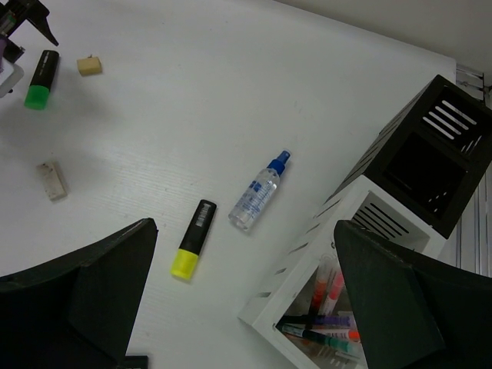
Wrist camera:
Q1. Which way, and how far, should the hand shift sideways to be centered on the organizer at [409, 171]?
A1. 8.4 in right

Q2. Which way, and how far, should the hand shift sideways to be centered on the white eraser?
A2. 9.8 in left

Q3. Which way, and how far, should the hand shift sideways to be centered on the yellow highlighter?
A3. 2.5 in left

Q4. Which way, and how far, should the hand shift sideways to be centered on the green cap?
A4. 11.9 in left

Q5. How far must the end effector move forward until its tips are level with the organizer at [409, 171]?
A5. 7.3 in

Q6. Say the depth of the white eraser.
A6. 15.5 in

